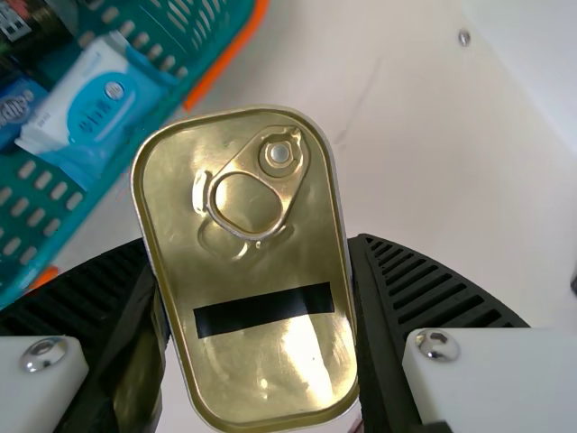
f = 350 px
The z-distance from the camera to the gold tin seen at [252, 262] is 10.2 centimetres.
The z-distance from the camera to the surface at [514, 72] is 37.5 centimetres.
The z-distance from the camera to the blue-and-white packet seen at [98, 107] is 33.3 centimetres.
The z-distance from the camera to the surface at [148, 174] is 9.7 centimetres.
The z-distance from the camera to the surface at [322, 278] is 10.3 centimetres.
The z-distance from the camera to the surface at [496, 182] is 38.9 centimetres.
